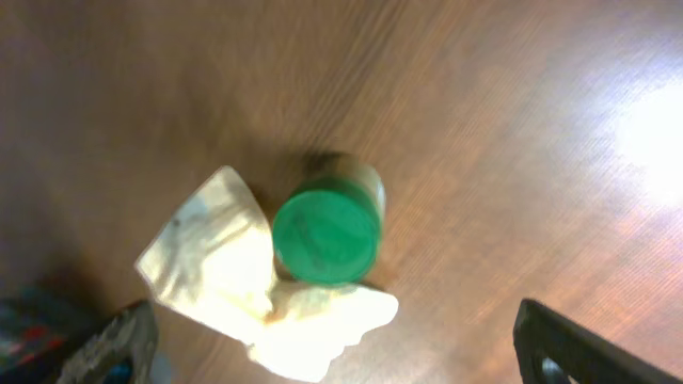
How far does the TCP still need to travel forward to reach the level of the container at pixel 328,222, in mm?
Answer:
approximately 106 millimetres
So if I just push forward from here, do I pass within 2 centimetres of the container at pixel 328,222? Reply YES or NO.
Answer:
NO
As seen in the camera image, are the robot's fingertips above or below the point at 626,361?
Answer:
above
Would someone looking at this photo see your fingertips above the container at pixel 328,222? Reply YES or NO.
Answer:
NO
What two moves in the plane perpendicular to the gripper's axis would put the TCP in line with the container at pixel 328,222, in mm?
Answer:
left by 7 millimetres / down by 31 millimetres
